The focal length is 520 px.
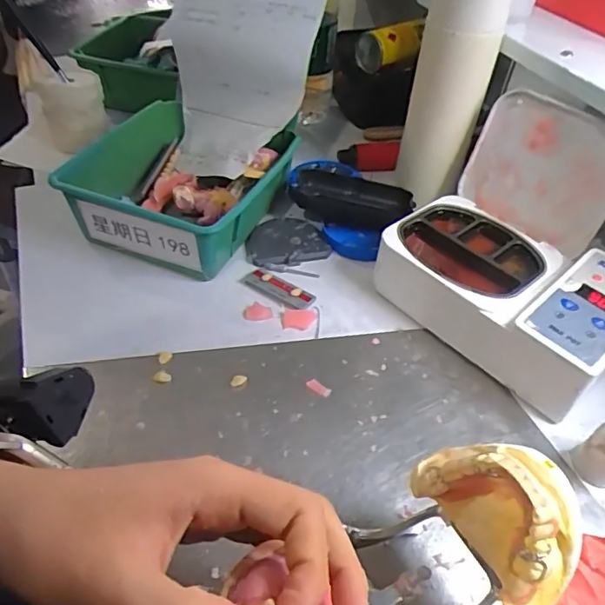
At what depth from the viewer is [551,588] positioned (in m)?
0.220

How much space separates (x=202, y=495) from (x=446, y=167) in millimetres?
421

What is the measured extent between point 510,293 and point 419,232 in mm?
96

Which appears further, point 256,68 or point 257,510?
point 256,68

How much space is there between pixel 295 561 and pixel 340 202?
384 mm

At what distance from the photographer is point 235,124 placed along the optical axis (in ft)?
1.663

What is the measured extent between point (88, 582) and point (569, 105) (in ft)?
1.453

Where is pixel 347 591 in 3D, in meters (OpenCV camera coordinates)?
(0.017, 0.108, 0.194)

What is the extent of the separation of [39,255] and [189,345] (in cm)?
16.7

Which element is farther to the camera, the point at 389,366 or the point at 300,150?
the point at 300,150

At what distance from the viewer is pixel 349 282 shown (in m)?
0.459

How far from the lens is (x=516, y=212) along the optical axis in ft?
1.517

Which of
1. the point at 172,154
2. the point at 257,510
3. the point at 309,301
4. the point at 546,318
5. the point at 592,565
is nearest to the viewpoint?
the point at 257,510

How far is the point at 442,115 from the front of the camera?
0.485 metres

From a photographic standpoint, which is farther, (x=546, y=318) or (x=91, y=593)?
(x=546, y=318)

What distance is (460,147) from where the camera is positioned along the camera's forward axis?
1.622 ft

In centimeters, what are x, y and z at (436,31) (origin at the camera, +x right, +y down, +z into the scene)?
(11.3, -22.9, 43.5)

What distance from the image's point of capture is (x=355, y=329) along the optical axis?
0.417 m

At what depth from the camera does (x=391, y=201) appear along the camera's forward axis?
1.671ft

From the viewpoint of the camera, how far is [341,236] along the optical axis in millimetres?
495

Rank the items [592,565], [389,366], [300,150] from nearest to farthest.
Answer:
[592,565]
[389,366]
[300,150]

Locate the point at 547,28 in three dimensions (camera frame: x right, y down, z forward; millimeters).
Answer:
(213, -239, 450)

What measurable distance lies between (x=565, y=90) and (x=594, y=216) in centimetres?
10.1
